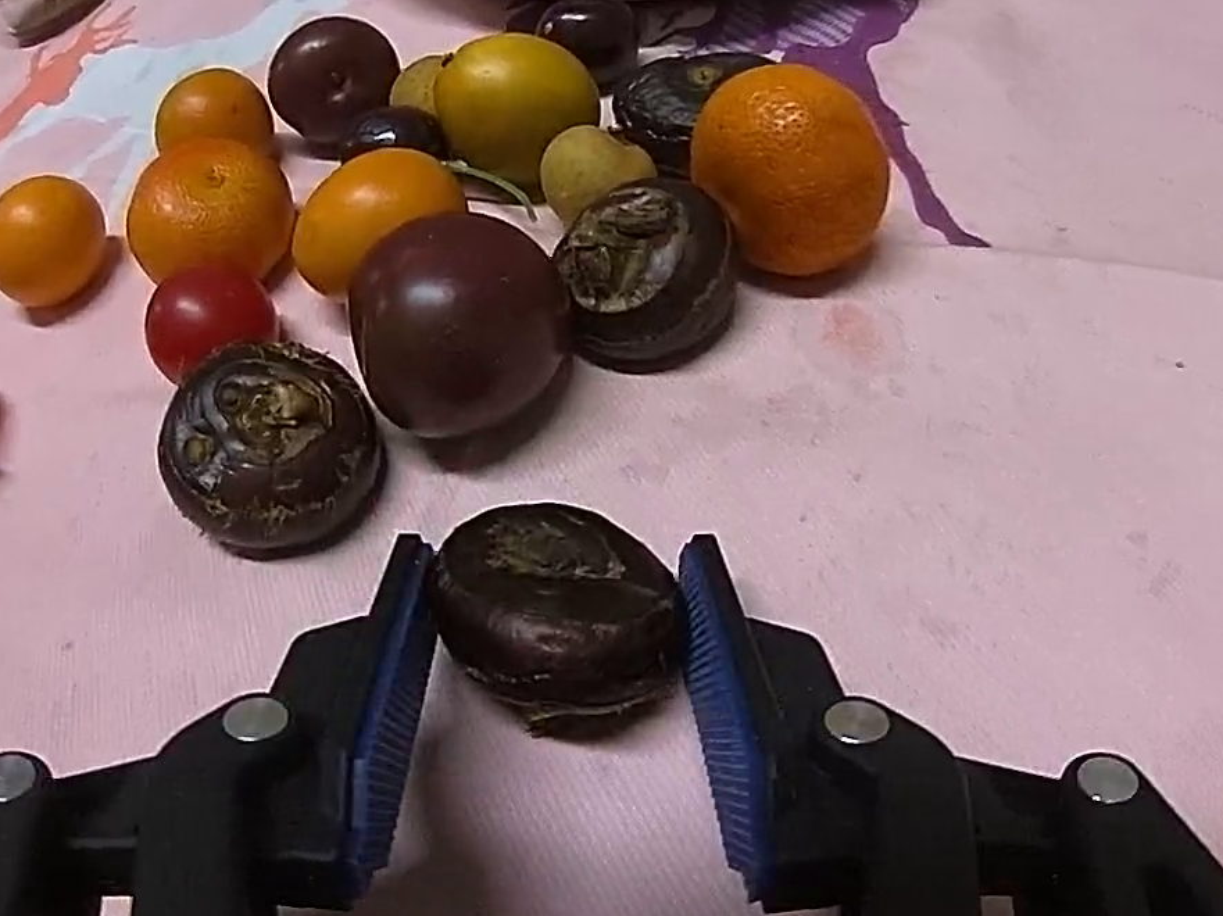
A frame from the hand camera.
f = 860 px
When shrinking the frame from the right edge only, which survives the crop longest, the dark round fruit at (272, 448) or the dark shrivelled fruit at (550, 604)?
the dark round fruit
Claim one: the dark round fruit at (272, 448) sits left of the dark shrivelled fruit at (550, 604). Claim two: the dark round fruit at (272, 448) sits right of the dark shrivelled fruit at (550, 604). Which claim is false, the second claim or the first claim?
the second claim
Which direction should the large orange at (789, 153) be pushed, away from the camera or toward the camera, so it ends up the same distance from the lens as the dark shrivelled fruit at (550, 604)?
toward the camera
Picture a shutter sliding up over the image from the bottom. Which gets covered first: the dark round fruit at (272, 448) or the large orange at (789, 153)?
the dark round fruit
